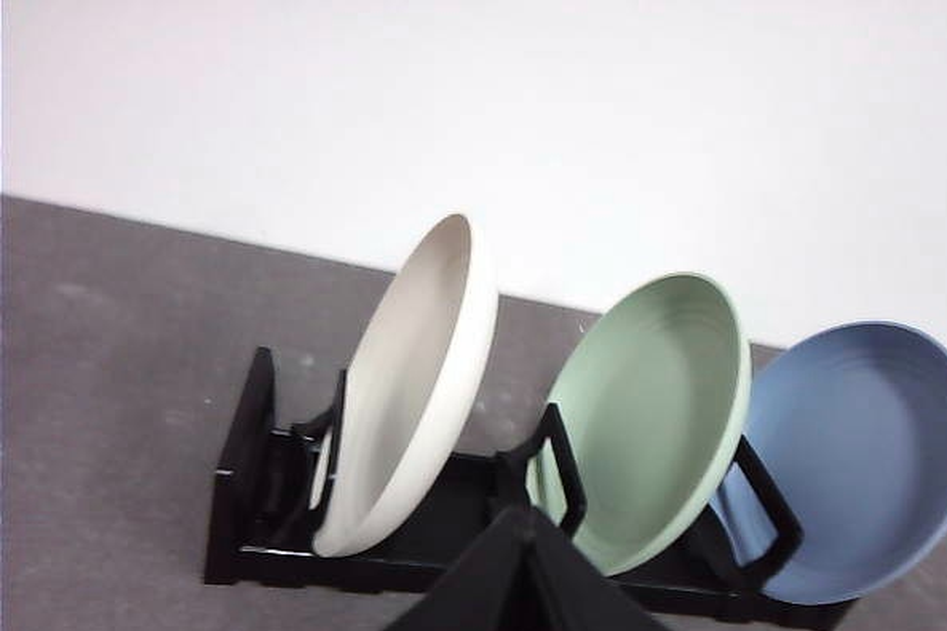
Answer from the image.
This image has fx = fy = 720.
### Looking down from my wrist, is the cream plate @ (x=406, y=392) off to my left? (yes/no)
yes

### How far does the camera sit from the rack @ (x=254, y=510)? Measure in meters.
0.418

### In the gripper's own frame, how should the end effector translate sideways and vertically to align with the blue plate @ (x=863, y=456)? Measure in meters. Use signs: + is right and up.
0.228, -0.146

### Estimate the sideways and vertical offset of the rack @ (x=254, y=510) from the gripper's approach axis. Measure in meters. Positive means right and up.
-0.155, -0.143

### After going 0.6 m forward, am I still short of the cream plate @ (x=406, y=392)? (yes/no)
no

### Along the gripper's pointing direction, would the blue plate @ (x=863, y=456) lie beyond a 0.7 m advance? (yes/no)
no

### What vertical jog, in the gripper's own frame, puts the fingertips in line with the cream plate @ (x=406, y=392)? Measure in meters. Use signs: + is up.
-0.081

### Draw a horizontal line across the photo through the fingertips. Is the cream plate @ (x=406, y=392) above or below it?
above

